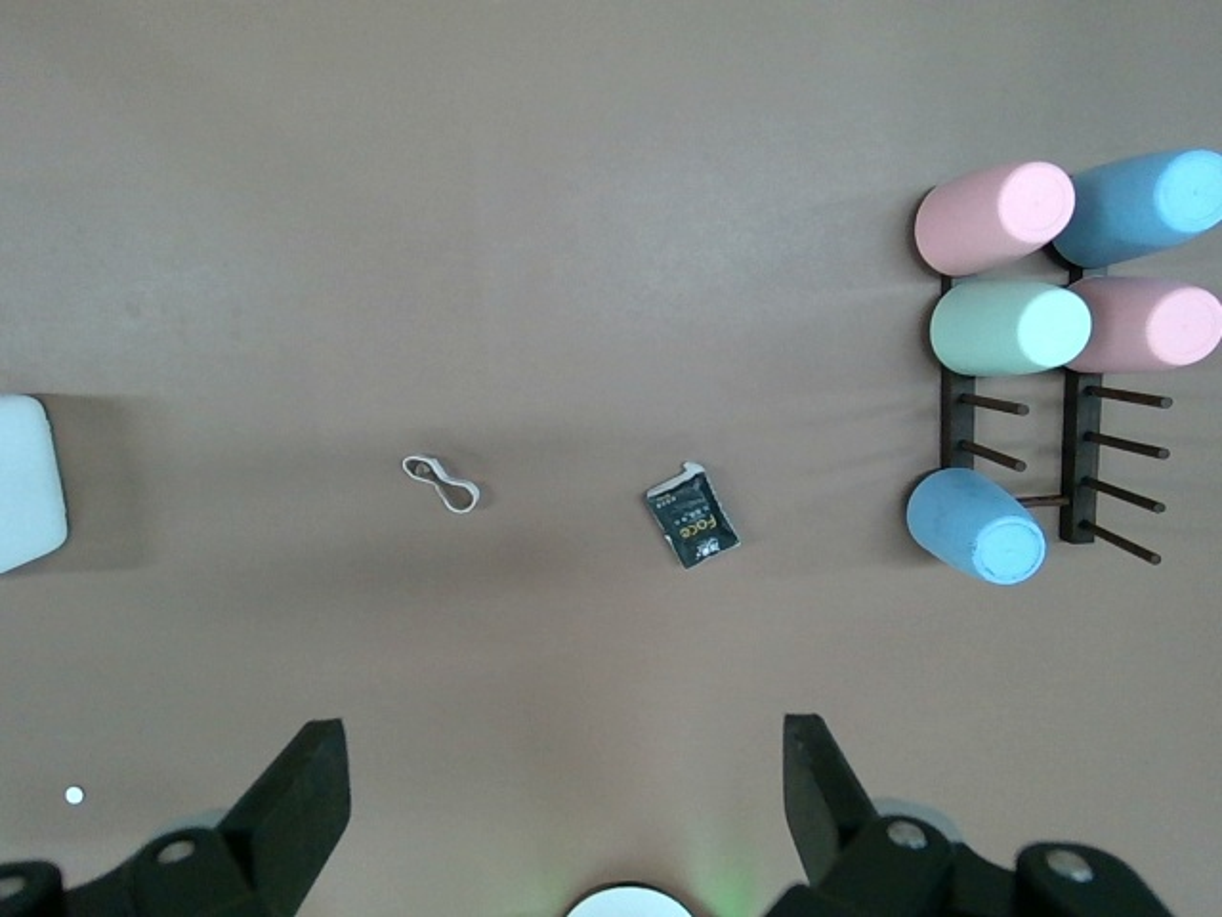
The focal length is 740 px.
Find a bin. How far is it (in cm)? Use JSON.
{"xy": [29, 484], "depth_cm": 60.5}
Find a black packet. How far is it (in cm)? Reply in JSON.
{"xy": [692, 522], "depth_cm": 64.7}
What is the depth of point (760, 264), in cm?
61.3
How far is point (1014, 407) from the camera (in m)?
0.58
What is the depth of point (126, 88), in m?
0.59
